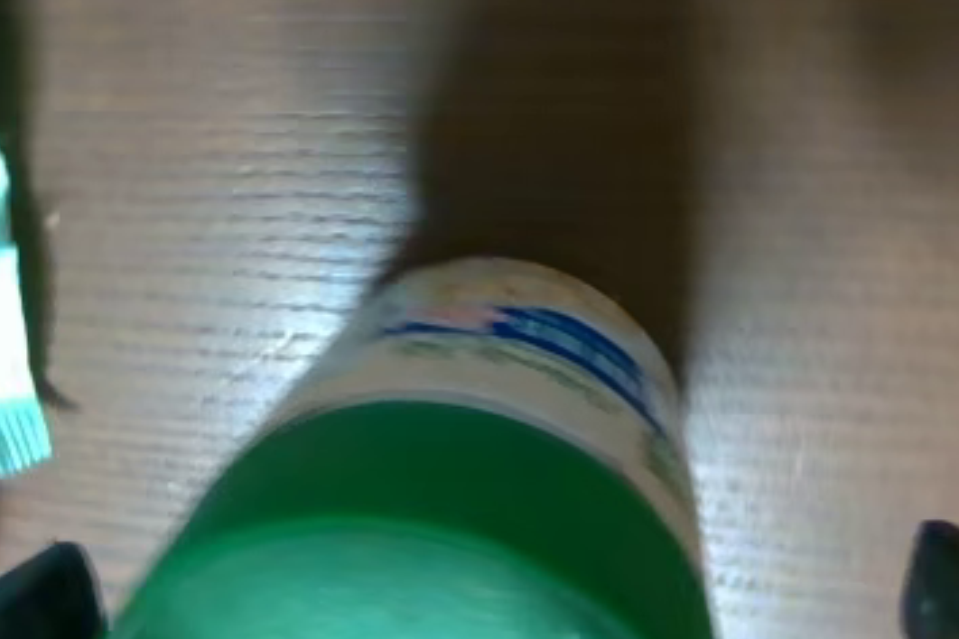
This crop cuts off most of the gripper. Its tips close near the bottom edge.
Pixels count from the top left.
How far away is the green-lidded jar near 418,618 from the hand's fingertips, in cm?
Answer: 2.1
